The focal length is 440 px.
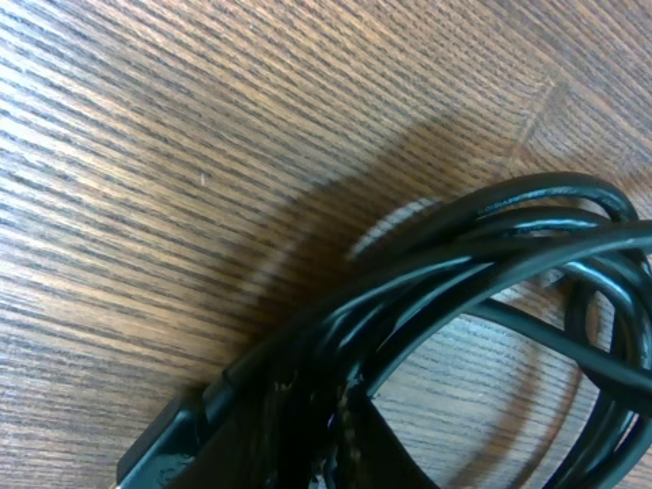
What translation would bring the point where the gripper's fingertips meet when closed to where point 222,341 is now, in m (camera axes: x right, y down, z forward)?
(-0.020, -0.012, 0.003)

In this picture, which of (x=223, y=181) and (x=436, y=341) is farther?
(x=436, y=341)

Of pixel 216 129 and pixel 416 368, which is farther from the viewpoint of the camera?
pixel 416 368

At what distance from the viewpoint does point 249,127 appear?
87 mm

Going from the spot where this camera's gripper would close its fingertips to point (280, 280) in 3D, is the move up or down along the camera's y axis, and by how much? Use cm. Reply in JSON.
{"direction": "up", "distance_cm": 2.6}

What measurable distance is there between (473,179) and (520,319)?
36mm

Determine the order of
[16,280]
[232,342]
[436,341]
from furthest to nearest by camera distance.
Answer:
[436,341], [232,342], [16,280]

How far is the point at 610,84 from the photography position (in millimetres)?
118

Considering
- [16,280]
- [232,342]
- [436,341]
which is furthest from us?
[436,341]

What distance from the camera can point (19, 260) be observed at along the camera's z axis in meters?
0.078

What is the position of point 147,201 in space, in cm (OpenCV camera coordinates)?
(-3.4, -0.8, 8.4)

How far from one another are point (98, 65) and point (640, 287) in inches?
4.99

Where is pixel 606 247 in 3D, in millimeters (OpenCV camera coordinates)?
(55, 1, 87)

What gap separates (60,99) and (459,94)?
0.082m

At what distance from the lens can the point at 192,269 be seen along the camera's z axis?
0.299 ft

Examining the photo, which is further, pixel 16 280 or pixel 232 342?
pixel 232 342

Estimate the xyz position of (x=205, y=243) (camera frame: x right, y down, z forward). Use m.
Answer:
(-0.025, 0.000, 0.090)

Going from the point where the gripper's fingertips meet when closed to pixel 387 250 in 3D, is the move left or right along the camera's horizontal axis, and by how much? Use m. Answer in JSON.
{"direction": "right", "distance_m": 0.018}

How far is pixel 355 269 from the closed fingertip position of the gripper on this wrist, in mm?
32

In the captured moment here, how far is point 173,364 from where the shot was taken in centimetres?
9.6

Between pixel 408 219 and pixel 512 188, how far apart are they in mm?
24

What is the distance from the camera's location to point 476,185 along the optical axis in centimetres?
11.1

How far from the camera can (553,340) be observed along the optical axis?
0.109 m

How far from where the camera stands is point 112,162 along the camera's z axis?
7.9 cm

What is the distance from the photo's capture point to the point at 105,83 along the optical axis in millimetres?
75

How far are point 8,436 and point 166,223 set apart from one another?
2.16 inches

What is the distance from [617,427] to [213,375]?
0.111m
